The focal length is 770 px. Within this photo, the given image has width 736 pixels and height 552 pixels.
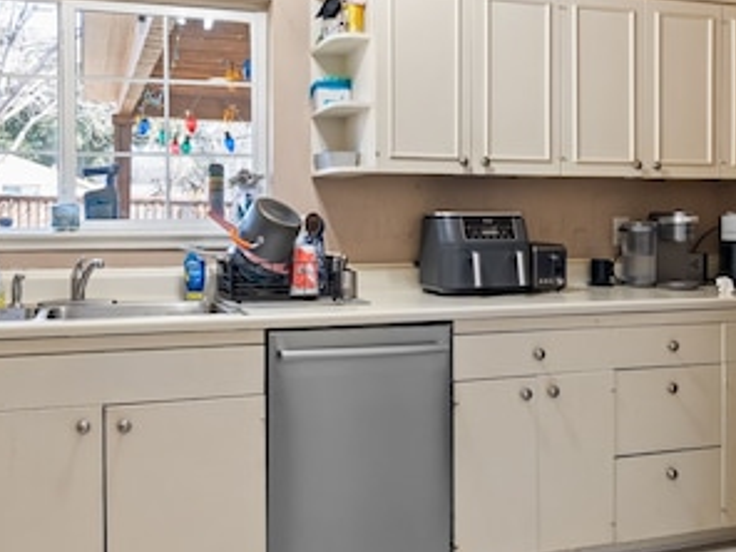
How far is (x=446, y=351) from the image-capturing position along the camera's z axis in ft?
7.96

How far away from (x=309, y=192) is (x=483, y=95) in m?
0.74

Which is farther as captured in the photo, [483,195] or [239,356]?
[483,195]

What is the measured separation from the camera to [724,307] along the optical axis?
9.14ft

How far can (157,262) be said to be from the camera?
108 inches

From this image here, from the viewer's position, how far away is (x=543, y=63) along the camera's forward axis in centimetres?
290

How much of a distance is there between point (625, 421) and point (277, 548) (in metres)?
1.23

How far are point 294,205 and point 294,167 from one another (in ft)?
0.47

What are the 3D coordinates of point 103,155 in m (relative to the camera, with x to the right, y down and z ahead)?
(-0.98, -0.45, 2.75)

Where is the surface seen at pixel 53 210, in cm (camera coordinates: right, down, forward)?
(-112, -24, 265)

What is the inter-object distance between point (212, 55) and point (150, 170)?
51cm

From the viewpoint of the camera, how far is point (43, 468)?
2037 mm

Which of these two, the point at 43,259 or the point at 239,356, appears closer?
the point at 239,356

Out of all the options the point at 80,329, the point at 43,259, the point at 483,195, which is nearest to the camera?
the point at 80,329

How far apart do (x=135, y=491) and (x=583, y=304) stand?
4.97 feet

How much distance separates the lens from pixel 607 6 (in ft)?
9.78

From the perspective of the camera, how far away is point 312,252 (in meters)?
2.58

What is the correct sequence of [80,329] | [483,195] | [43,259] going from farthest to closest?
[483,195]
[43,259]
[80,329]

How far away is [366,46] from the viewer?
2.68 metres

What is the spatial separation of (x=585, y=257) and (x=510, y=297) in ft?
2.32

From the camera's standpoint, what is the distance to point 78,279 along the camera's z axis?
257 cm

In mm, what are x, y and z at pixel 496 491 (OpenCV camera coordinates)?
(400, 678, 2520)

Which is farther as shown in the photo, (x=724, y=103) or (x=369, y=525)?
(x=724, y=103)
